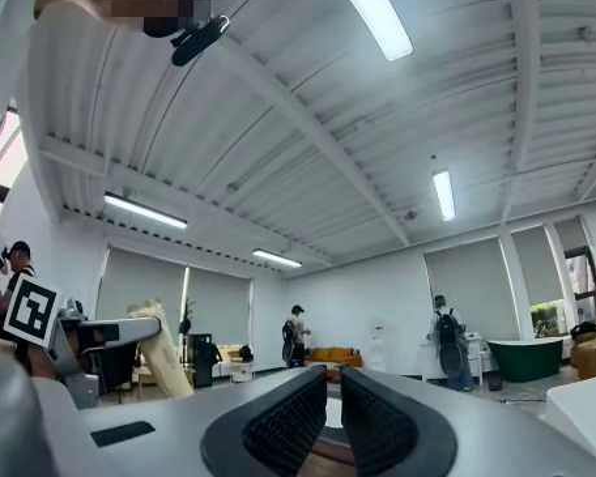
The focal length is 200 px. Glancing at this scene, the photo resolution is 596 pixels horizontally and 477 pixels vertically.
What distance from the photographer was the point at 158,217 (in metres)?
2.61

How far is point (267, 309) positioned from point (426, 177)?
476.2 cm

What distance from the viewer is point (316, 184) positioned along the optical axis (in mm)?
2518

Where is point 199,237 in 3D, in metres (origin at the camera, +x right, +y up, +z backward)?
(-1.974, 0.061, -3.879)

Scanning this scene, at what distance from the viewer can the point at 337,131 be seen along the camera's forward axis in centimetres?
181.2

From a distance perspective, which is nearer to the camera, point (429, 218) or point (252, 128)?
point (252, 128)

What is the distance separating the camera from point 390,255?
4015 mm

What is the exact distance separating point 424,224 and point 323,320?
3.21 m

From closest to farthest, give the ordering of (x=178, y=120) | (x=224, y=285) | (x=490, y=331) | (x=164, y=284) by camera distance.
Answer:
(x=178, y=120) < (x=490, y=331) < (x=164, y=284) < (x=224, y=285)

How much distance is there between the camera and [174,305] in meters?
3.87

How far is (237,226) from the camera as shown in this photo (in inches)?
122.61

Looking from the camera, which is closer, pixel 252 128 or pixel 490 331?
pixel 252 128

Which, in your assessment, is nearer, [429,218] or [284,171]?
[284,171]

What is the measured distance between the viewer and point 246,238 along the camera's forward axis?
12.892 ft

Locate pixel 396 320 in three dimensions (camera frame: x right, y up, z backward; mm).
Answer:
(1960, -1640, -3392)

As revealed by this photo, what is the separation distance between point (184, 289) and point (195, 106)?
375.2 cm

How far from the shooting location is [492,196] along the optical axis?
2.23 meters

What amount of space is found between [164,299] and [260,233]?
2622mm

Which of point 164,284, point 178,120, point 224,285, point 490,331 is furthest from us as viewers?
point 224,285

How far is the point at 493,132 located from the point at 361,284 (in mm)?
3678

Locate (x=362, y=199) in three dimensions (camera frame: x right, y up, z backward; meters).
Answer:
(0.909, 0.581, -2.725)

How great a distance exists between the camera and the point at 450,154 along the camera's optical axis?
1809 millimetres

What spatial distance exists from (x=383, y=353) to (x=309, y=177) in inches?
131.65
